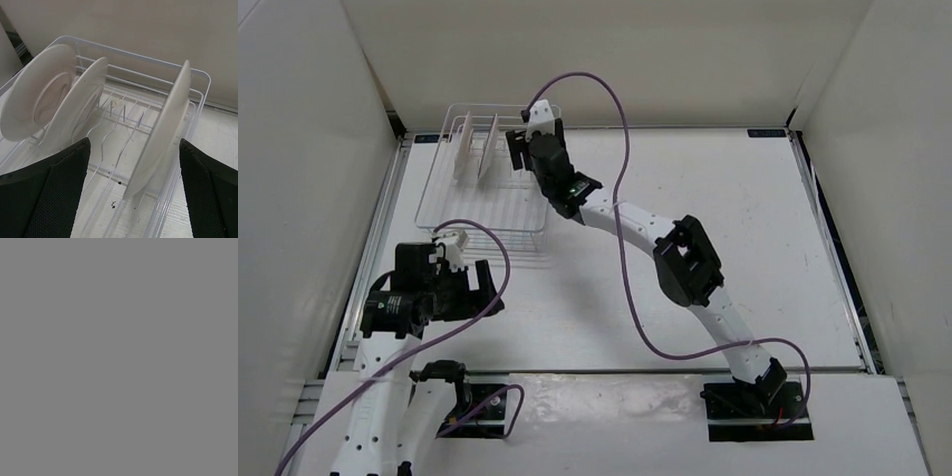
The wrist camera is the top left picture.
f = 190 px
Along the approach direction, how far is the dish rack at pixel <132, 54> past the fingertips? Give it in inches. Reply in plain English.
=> Projected onto the approach axis, the distance from the fingertips to the dish rack at pixel <132, 54> comes to 9.4in.
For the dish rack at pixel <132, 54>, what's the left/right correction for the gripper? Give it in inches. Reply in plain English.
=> Measured sideways from the fingers, the position of the dish rack at pixel <132, 54> is 0.5in left.
